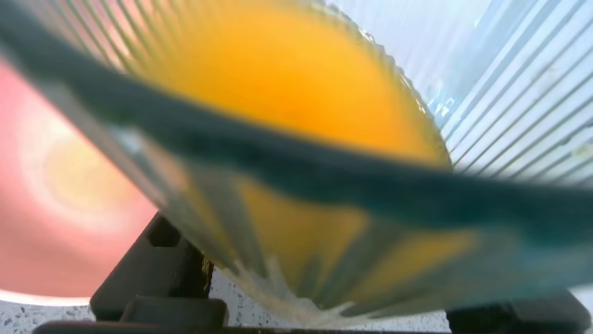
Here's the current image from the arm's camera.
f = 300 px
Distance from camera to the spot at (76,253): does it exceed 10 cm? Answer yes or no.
yes
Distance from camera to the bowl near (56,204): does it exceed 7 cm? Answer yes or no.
yes
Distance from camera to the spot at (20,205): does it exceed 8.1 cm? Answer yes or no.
yes
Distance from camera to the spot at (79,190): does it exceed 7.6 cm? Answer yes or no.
yes
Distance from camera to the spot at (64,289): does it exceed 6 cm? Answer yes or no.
yes
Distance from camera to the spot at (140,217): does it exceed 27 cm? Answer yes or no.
no
